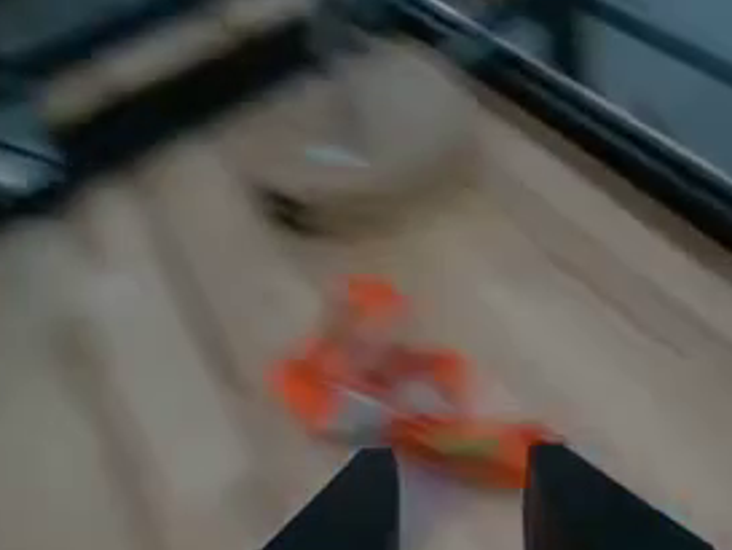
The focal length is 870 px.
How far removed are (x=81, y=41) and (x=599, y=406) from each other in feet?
1.96

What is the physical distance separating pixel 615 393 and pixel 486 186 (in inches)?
6.74

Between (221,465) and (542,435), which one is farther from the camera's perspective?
(221,465)

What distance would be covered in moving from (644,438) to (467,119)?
0.746 feet

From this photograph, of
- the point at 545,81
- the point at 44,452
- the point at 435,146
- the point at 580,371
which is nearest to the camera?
the point at 580,371

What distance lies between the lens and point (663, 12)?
2.20 metres

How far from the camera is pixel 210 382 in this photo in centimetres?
45.1

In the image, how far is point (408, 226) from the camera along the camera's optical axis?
0.51 meters

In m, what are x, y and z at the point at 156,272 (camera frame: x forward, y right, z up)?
(0.531, -0.127, 0.001)

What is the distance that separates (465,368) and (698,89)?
69.04 inches

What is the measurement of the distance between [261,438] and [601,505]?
1.128 feet

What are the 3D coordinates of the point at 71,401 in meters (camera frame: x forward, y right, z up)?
(0.467, -0.160, -0.069)

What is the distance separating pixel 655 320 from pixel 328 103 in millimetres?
255

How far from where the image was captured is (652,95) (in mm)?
1981

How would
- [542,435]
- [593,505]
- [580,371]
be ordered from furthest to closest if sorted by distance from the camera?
[580,371], [542,435], [593,505]

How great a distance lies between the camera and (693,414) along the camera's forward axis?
14.50 inches

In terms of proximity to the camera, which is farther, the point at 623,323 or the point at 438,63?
the point at 438,63

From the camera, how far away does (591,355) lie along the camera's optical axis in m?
0.41

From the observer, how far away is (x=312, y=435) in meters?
0.41

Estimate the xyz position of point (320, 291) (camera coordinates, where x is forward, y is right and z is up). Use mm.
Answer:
(483, -25, -9)

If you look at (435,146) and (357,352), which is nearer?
(357,352)

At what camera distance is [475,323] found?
43.8 centimetres

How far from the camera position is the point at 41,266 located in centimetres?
56.5
